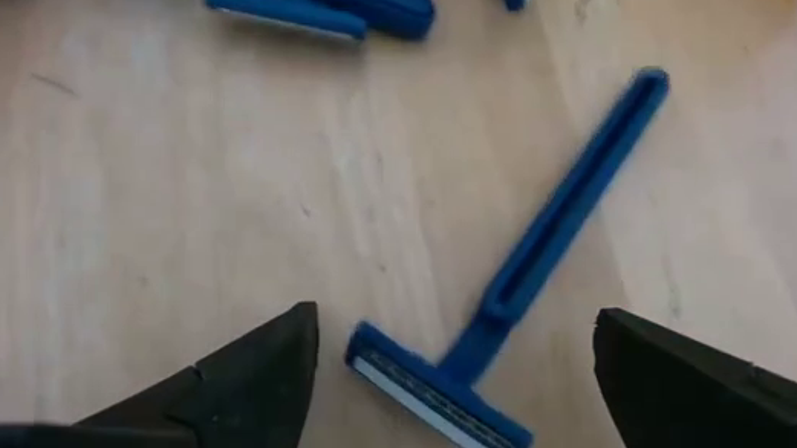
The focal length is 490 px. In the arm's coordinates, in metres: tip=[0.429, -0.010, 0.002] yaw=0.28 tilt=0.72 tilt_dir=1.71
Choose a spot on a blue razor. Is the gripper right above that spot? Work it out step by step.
Blue razor: pixel (523, 285)
Where the gripper would land: (448, 325)
Offset right in the image ≈ 0.017 m
Offset up in the image ≈ 0.010 m
Image right, in the arm's axes = (cos(yaw), sin(yaw)) = (cos(0.28), sin(0.28)) = (0.961, 0.276)
Image up, in the arm's axes = (-sin(yaw), cos(yaw)) = (-0.276, 0.961)
Move = offset right · image right + offset up · image up = 0.017 · (0.961, 0.276) + 0.010 · (-0.276, 0.961) = (0.014, 0.014) m
Goal = tip + move = (0.429, -0.010) + (0.014, 0.014) = (0.443, 0.004) m
Length of the move = √(0.014² + 0.014²) = 0.01980 m
Lined up (within 0.02 m)? 0.01980 < 0.02, so yes
